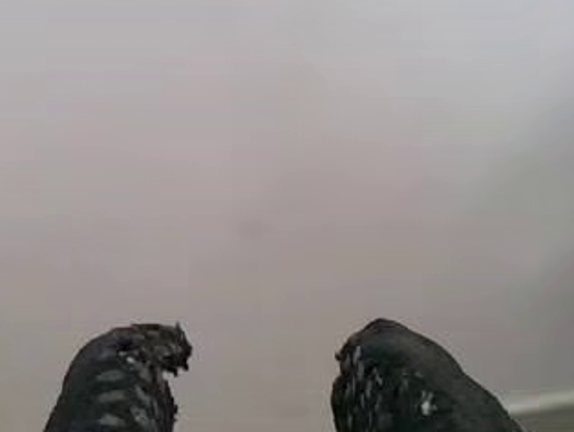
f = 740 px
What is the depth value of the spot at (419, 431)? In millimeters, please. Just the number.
75
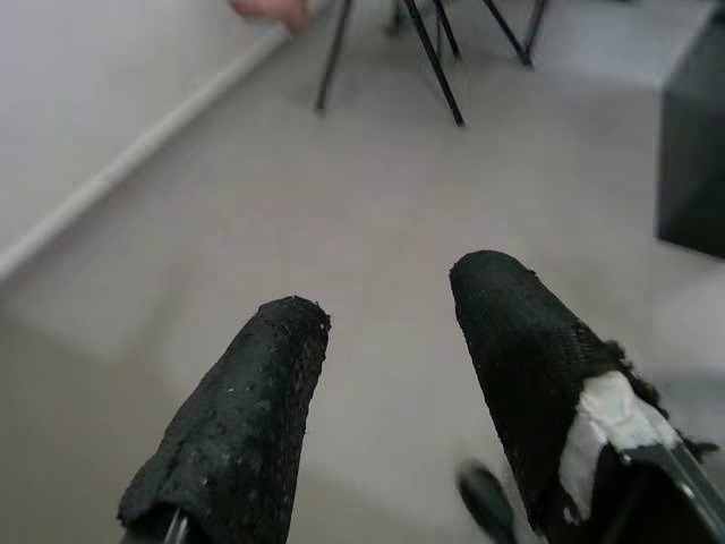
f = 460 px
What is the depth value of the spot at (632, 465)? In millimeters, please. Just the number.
92
